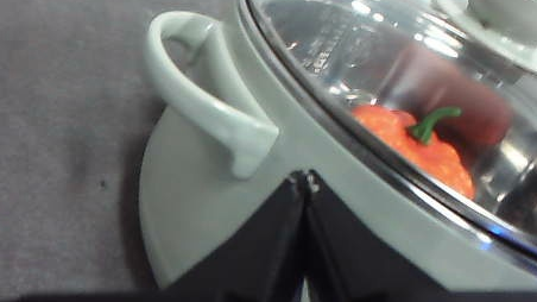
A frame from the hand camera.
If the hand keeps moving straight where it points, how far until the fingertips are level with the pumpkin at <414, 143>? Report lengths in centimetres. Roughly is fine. 13 centimetres
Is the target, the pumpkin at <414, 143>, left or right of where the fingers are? Right
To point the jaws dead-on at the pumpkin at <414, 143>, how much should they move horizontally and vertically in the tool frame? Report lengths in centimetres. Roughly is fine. Right 6 centimetres, down 5 centimetres
